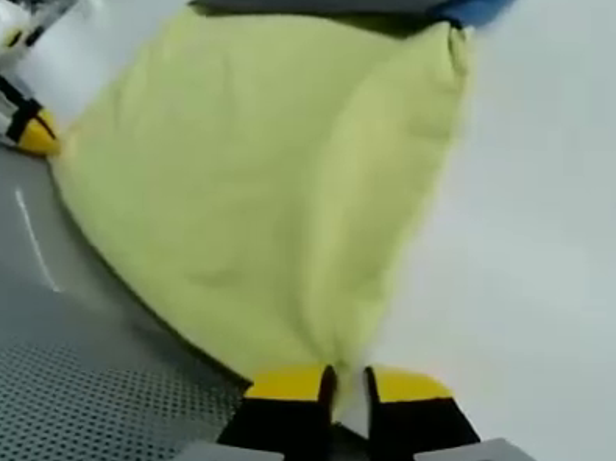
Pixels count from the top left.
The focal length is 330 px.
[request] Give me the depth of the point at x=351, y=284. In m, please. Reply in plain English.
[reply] The distance from the camera to the point at x=351, y=284 is 0.129 m.
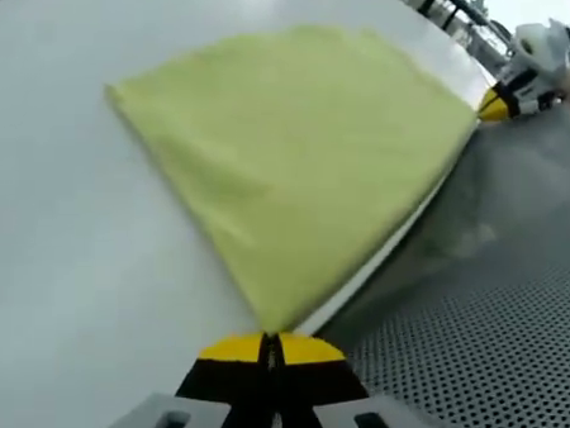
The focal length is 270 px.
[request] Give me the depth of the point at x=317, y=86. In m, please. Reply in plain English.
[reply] The distance from the camera to the point at x=317, y=86 is 0.217 m.
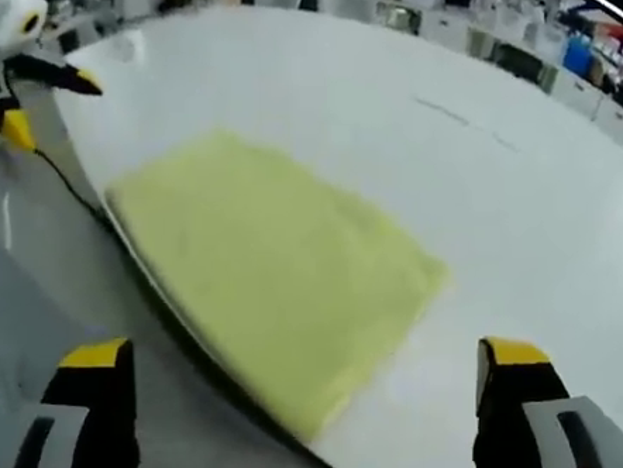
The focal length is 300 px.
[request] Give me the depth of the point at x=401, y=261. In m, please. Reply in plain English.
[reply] The distance from the camera to the point at x=401, y=261 is 0.284 m.
